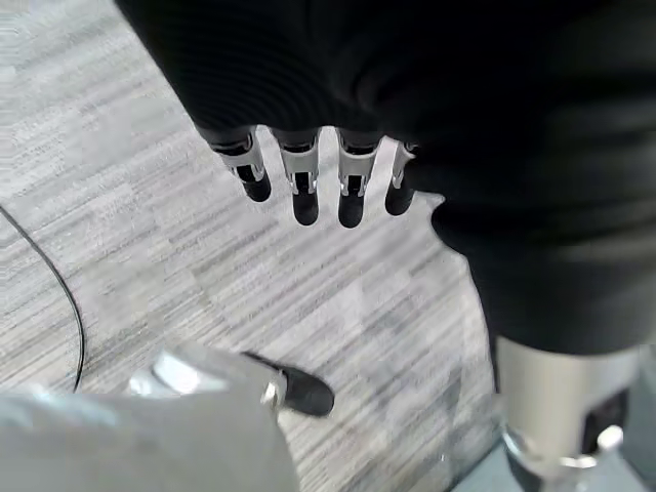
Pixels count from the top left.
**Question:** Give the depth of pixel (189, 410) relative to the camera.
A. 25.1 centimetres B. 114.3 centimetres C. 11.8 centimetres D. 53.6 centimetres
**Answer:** A.

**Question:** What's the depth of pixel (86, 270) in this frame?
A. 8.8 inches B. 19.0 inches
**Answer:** B.

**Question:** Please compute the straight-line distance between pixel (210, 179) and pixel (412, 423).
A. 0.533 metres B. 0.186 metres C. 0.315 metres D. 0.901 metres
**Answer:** A.

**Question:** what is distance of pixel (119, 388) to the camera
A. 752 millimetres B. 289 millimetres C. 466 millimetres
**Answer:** C.

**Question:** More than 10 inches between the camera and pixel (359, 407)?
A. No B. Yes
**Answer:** B.

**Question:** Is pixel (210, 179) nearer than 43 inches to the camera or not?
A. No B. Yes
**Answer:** B.

